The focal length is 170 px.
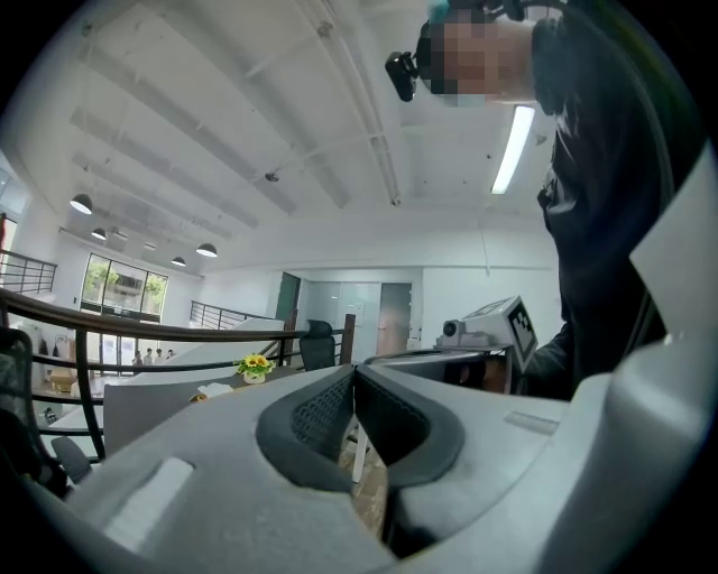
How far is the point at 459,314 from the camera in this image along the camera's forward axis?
2.384m

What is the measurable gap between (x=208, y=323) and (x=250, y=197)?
4628mm

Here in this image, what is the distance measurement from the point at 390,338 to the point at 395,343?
0.194 meters

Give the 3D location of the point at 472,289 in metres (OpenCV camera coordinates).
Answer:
(1.809, 0.073, 2.362)

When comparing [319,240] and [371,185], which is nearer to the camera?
[371,185]

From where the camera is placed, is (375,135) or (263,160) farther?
(263,160)

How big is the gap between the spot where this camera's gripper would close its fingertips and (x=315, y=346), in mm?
1563

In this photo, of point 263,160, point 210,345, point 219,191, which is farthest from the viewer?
point 219,191

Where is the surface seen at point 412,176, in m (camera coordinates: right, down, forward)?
(0.884, -1.766, 2.399)

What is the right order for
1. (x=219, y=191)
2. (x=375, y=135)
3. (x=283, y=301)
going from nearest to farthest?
1. (x=375, y=135)
2. (x=219, y=191)
3. (x=283, y=301)

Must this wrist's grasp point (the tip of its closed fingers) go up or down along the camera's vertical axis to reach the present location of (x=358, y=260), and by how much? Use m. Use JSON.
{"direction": "up", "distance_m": 0.515}

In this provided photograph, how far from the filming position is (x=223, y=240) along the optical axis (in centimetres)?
503.8

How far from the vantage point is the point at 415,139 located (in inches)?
69.20

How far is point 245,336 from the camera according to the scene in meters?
1.045

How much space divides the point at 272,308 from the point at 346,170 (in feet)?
12.434

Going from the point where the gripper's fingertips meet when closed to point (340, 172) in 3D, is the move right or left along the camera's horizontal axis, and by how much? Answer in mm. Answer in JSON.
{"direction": "left", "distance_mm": 308}

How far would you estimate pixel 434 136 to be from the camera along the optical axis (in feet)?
5.409

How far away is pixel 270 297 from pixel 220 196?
2.920 m

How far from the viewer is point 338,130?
1.827m

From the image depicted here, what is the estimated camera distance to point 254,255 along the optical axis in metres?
4.326

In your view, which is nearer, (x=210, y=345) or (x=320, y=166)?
(x=210, y=345)

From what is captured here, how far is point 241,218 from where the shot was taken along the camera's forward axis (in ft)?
12.754

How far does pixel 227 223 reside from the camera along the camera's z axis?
414.8cm

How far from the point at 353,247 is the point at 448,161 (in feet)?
7.102

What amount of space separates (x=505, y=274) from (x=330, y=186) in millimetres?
3412

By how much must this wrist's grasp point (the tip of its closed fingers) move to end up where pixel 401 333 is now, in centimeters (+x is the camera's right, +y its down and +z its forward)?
(115.9, 125.3, 427.4)

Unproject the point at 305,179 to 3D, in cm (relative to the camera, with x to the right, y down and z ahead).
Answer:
(-100.8, -204.8, 290.0)
